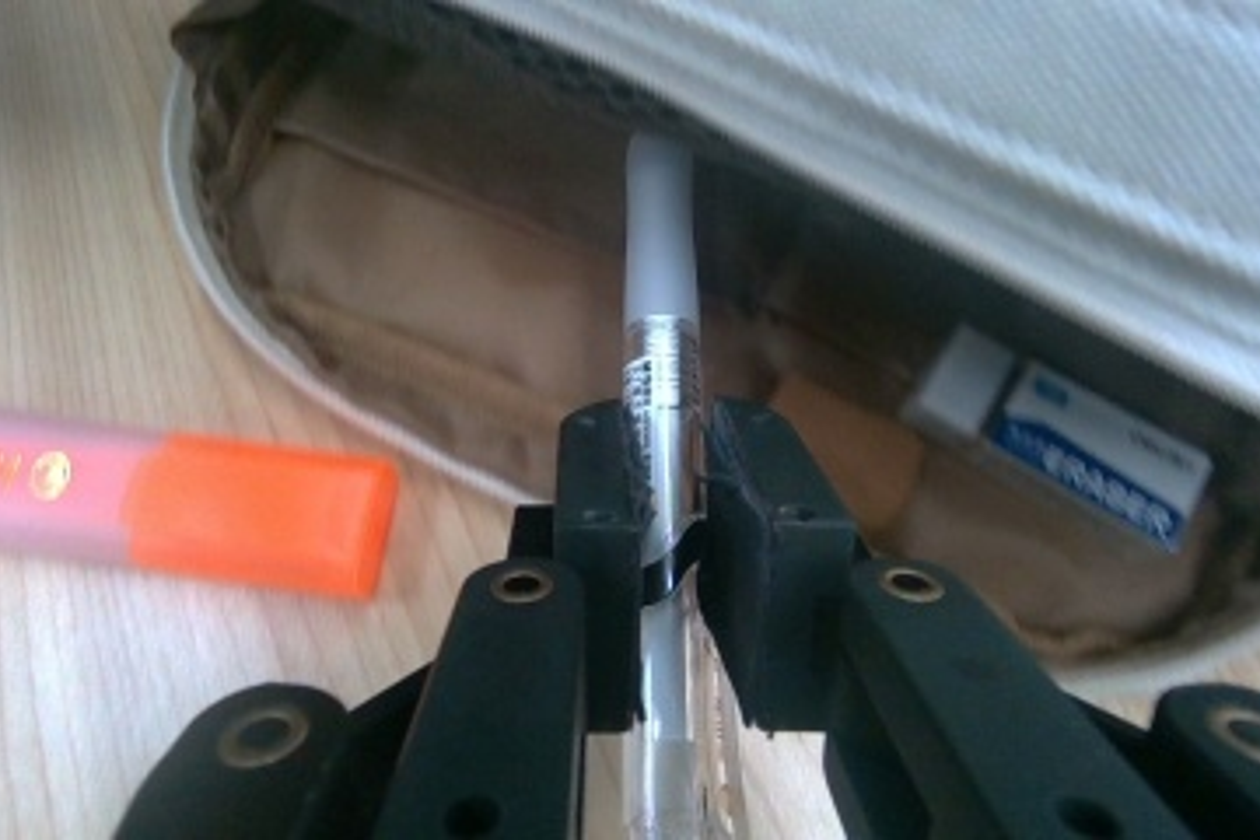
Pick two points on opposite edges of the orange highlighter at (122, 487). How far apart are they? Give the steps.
Actual span ≈ 2.2 cm
Endpoints: (114, 560), (130, 431)
Span in pixels = sqrt((130 - 114)^2 + (560 - 431)^2) = 130 px
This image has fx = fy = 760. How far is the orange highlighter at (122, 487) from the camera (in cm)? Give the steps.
Distance = focal length * actual span / span in pixels = 760 * 2.2 / 130 = 12.9 cm
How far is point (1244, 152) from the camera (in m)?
0.065
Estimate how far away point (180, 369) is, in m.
0.150
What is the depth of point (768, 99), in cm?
8.5
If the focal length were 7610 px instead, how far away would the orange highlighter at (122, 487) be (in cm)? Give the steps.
Distance = focal length * actual span / span in pixels = 7610 * 2.2 / 130 = 128.8 cm
